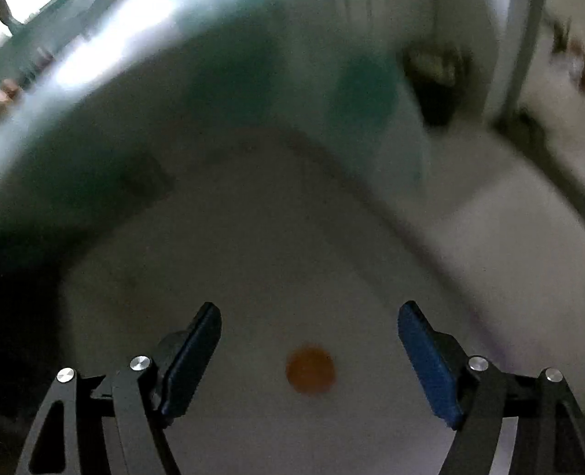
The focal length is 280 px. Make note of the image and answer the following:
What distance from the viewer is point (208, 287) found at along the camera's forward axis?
0.287 m

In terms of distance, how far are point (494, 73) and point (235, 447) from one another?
1.226 meters

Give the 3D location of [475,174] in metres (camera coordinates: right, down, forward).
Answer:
(0.627, -0.217, 0.808)

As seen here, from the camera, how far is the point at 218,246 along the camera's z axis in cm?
28.0

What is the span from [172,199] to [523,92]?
1.402 metres

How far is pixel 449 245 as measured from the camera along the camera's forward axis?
70.3 cm

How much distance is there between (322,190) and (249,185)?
6.4 centimetres

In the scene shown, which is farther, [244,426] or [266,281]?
[266,281]

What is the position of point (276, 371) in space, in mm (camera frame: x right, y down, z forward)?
(-16, 124, 240)

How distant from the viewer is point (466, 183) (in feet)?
2.617

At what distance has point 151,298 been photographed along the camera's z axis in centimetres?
25.6

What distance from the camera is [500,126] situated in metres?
0.901

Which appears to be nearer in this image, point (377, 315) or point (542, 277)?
point (377, 315)

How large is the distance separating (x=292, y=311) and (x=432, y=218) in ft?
2.124

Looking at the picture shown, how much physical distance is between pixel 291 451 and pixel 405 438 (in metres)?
0.101

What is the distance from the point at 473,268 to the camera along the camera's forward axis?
25.25 inches

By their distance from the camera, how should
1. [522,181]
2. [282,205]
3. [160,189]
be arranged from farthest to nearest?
[522,181] > [282,205] > [160,189]

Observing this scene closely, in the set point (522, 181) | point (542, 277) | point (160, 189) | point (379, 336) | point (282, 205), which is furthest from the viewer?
point (522, 181)

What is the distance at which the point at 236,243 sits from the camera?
285 mm

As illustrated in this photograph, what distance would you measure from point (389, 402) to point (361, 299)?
102 mm

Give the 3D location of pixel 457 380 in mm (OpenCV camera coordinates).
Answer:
(46, 41, 62)

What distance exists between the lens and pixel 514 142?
33.54 inches

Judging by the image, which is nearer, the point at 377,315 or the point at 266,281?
the point at 377,315
